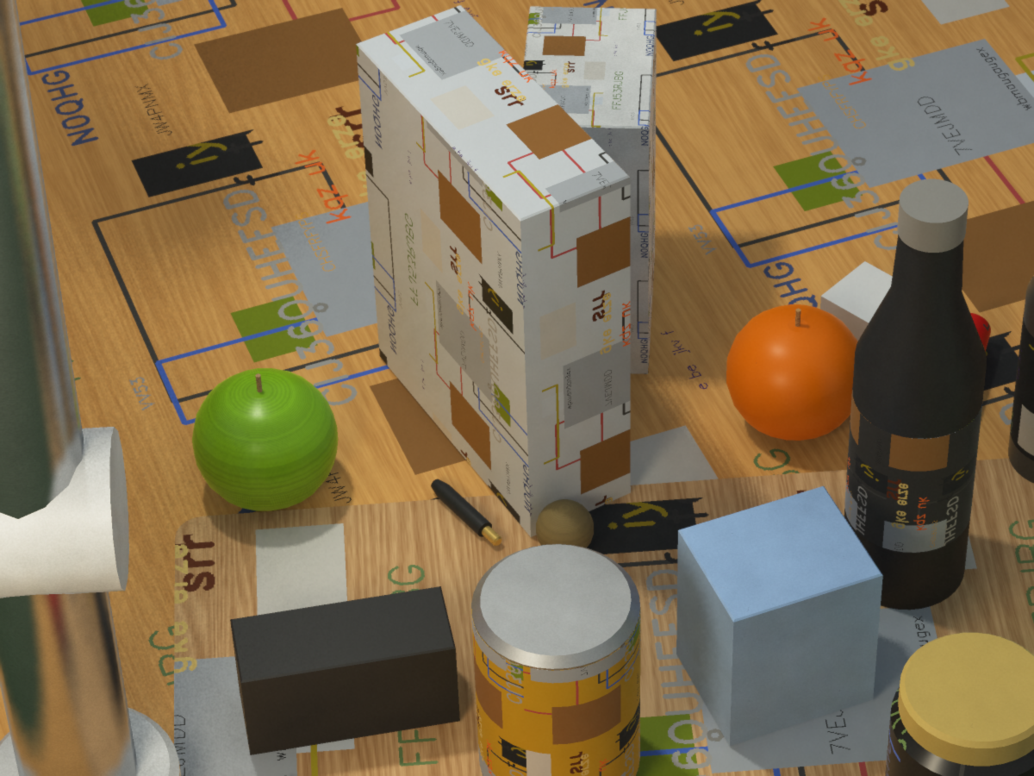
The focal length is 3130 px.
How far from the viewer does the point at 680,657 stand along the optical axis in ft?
4.866

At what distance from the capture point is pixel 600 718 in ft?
4.505

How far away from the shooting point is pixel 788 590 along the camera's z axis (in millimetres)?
1400

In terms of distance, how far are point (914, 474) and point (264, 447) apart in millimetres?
316

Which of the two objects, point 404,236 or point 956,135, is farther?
point 956,135

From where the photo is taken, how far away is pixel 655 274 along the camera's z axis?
5.539 ft

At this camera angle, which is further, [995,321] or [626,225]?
[995,321]

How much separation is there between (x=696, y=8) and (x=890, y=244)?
0.238 meters

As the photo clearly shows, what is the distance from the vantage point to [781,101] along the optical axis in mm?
1795

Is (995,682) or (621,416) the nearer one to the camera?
(995,682)

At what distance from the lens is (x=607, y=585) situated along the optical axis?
137.3cm

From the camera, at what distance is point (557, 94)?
60.58 inches

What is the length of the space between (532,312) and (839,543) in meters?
0.177

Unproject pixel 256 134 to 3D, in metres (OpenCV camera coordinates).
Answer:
(-0.149, -0.145, 1.785)

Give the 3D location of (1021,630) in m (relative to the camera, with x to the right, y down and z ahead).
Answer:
(0.241, 0.116, 1.494)

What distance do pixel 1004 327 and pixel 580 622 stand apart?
39.6 cm

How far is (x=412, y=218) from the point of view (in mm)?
1525
